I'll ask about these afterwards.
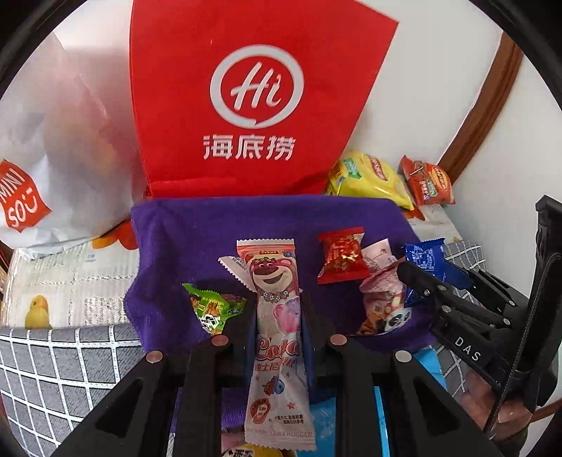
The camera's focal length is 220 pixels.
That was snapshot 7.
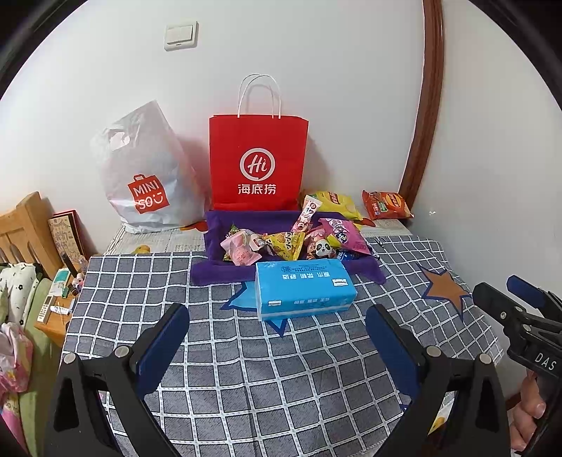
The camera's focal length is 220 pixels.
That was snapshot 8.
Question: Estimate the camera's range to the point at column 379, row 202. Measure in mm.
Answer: 661

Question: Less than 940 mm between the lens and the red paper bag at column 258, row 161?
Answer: yes

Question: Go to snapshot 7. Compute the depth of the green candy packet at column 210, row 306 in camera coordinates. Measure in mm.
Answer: 139

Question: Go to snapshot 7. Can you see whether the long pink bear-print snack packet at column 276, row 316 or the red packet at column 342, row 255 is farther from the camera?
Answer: red packet

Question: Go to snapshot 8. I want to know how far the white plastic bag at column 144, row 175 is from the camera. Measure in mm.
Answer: 397

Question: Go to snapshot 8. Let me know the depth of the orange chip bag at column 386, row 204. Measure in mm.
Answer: 664

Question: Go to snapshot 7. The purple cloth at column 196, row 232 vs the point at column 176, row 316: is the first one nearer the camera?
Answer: no

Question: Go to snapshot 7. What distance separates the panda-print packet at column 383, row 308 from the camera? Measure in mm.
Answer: 179

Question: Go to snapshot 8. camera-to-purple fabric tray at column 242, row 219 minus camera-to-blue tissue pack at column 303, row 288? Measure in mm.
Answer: 212

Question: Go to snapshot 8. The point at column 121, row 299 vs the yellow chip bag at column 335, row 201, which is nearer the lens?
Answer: point at column 121, row 299

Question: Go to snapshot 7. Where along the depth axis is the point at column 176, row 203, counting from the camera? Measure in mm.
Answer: 207

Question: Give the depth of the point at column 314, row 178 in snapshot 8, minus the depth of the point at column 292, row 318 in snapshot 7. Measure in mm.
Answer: 562

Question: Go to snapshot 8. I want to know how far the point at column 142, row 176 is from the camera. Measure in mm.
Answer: 398

